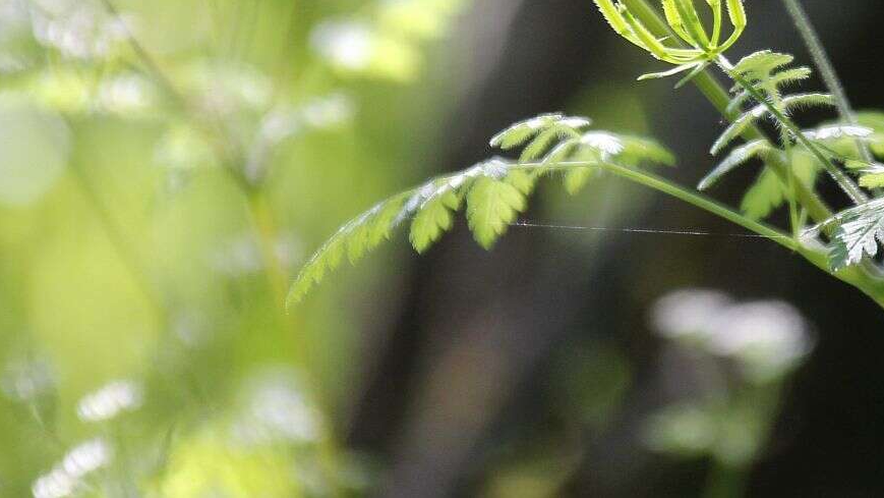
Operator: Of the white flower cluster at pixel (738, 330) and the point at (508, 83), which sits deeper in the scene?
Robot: point at (508, 83)
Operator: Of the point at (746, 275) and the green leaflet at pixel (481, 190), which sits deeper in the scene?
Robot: point at (746, 275)
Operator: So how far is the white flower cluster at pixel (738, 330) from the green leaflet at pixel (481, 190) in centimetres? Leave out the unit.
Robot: 14.2
